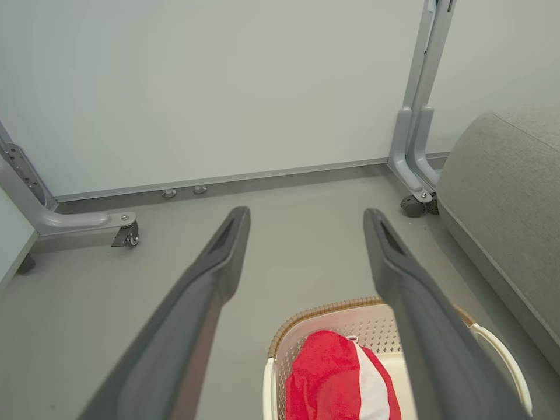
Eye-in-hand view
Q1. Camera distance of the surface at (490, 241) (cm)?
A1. 49.5 centimetres

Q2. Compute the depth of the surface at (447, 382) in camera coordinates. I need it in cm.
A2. 5.4 centimetres

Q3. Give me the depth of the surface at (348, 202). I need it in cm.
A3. 80.9 centimetres

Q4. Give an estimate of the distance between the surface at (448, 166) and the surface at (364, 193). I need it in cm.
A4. 26.9 centimetres

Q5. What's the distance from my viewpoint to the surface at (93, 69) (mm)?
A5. 582 millimetres

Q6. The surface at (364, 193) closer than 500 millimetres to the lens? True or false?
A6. false

